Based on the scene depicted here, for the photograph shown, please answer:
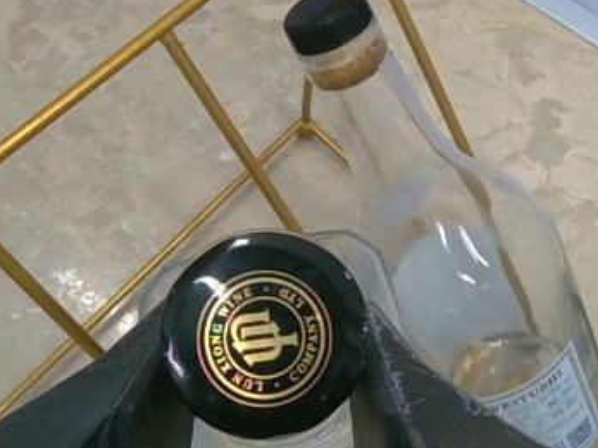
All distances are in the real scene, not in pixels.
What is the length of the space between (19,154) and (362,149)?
0.262 m

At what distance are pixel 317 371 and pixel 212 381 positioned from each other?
0.016 metres

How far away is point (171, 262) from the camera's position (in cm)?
42.4

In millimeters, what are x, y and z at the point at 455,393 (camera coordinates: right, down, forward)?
(20, 22, 96)

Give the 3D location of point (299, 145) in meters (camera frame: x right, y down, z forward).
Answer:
(0.000, -0.048, 0.452)

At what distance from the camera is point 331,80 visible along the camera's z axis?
24.2 cm

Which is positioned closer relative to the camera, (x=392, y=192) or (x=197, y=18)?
(x=392, y=192)

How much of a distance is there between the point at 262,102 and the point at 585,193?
207 millimetres

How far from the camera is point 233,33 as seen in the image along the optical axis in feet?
1.553

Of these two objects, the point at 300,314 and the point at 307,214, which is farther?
the point at 307,214

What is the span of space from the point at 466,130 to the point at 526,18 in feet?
0.316

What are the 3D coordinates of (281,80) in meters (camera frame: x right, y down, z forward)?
(-0.011, -0.091, 0.465)

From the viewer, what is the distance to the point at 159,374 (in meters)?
0.109

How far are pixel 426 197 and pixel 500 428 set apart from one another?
0.625ft

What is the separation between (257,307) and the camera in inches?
4.56

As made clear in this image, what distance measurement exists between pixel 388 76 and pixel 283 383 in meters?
0.157

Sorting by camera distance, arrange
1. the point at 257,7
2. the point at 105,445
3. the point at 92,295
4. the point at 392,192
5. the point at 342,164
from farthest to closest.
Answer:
the point at 257,7 → the point at 342,164 → the point at 92,295 → the point at 392,192 → the point at 105,445

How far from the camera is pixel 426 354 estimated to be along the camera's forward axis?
0.288 metres

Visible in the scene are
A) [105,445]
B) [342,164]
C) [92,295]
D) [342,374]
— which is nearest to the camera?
[105,445]

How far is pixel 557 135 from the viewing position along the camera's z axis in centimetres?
46.5

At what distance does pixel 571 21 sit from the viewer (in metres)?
0.491

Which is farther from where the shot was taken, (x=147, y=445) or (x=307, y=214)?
(x=307, y=214)

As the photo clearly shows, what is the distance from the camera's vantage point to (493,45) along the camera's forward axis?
48.1 centimetres
